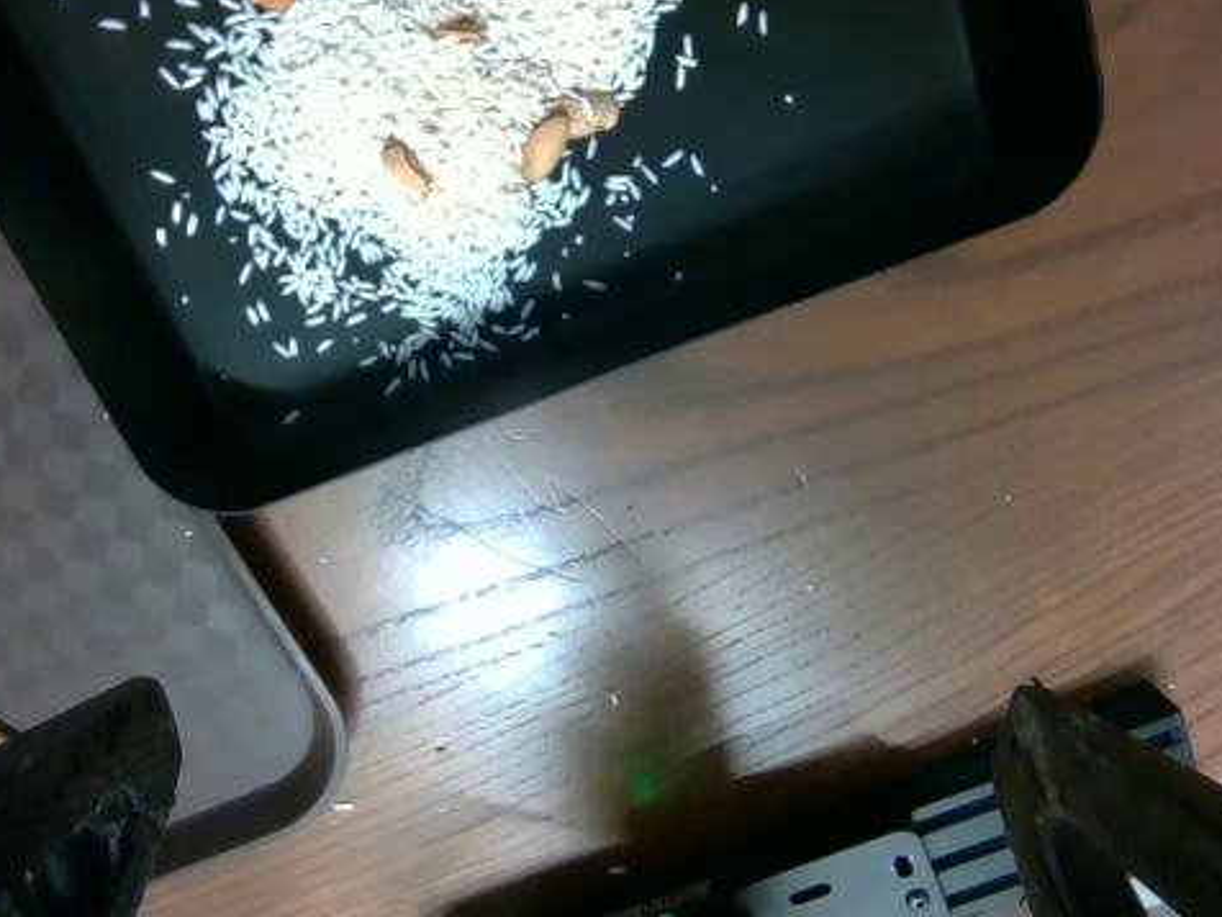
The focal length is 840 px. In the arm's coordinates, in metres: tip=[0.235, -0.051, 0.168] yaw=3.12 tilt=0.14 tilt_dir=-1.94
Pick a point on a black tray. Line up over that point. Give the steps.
Black tray: pixel (928, 142)
Going straight down, the gripper lands at: (550, 394)
Gap right in the image ≈ 0.113 m
Gap up in the image ≈ 0.077 m
Image right, in the arm's axes = (cos(yaw), sin(yaw)) = (cos(3.12), sin(3.12)) = (-1.000, 0.022)
Image up, in the arm's axes = (-sin(yaw), cos(yaw)) = (-0.022, -1.000)
Move = gap right × image right + gap up × image up = 0.113 × (-1.000, 0.022) + 0.077 × (-0.022, -1.000) = (-0.115, -0.075) m
Target = tip + move = (0.235, -0.051) + (-0.115, -0.075) = (0.120, -0.126) m
Length of the move = √((-0.115)² + (-0.075)²) = 0.137 m
Lined up to begin with (within 0.02 m)? 0.137 ≥ 0.02, so no
